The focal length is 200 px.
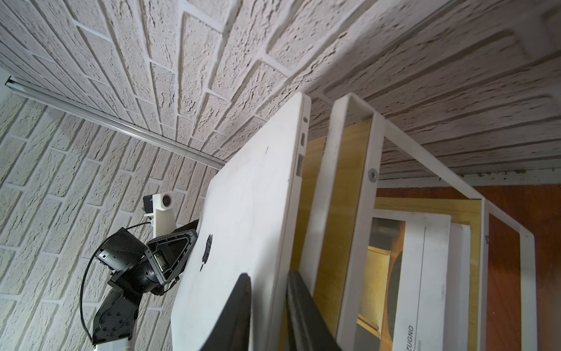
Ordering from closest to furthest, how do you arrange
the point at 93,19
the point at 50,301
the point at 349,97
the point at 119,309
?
the point at 349,97, the point at 93,19, the point at 119,309, the point at 50,301

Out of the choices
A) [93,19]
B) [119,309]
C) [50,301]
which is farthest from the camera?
[50,301]

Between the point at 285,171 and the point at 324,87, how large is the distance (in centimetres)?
18.9

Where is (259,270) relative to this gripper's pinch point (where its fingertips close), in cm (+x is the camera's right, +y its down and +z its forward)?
(-0.7, -0.3, 0.9)

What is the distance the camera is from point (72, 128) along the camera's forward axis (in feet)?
2.039

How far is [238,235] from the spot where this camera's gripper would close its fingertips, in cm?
6.0

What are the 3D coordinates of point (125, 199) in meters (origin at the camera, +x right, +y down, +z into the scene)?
(-0.498, 0.086, 0.670)

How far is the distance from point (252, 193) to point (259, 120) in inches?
10.69

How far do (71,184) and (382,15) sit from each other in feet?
2.795

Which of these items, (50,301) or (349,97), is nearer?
(349,97)

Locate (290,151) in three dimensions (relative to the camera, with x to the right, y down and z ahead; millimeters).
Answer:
(11, -11, 111)

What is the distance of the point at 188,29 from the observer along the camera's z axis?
0.232 meters

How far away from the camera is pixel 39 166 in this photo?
22.70 inches

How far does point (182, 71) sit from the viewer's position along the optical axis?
31.4 cm

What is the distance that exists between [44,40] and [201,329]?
49.1 centimetres

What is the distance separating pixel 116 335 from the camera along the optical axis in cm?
34.5

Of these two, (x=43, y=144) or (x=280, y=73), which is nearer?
(x=280, y=73)

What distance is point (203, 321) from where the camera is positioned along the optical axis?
6.50 inches

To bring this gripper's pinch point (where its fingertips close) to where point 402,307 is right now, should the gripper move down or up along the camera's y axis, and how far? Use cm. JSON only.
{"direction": "down", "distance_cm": 7.3}

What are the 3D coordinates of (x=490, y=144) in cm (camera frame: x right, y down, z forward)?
(29.8, -3.5, 26.7)

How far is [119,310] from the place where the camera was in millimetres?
346

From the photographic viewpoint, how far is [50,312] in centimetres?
56.0

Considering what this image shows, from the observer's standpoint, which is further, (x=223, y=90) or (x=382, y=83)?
(x=223, y=90)

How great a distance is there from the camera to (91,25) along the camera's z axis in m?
0.268

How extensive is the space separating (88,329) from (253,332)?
2.734ft

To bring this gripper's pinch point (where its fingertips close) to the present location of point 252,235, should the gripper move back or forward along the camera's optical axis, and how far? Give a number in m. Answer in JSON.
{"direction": "forward", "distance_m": 0.032}

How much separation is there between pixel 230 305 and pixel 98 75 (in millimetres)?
518
